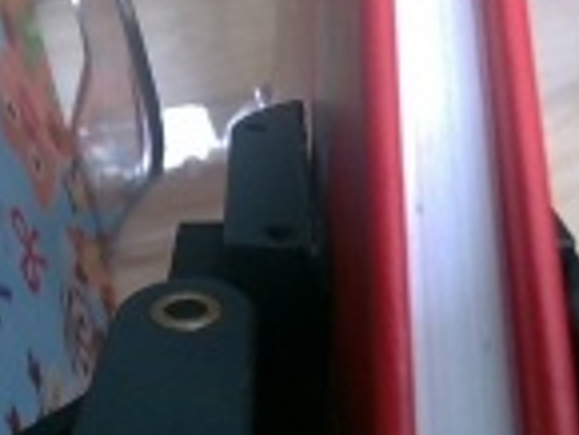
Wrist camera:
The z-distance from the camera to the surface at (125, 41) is 20.5 centimeters.
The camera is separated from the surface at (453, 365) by 6.7 centimeters.
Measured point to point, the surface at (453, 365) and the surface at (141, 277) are 25.9 centimeters apart.
